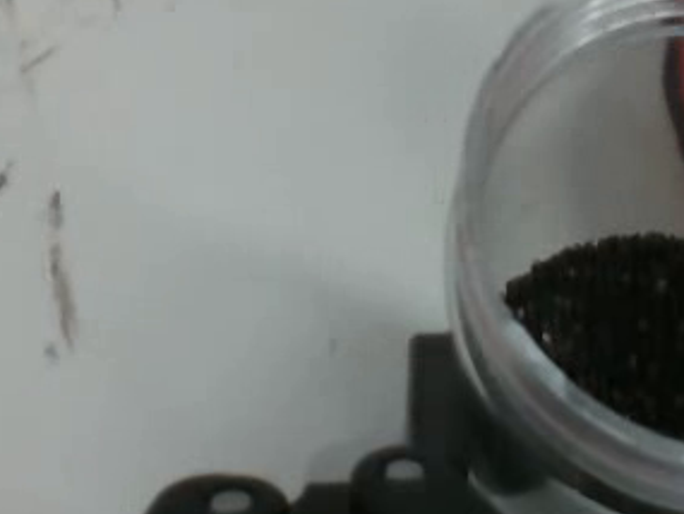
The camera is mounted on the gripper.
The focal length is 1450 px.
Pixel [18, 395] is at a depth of 343 millimetres.
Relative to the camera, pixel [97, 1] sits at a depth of 390 millimetres.
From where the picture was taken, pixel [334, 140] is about 364 millimetres away.
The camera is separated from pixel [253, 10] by 384 millimetres.
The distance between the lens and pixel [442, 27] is 376 millimetres.
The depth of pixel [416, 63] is 372 millimetres.
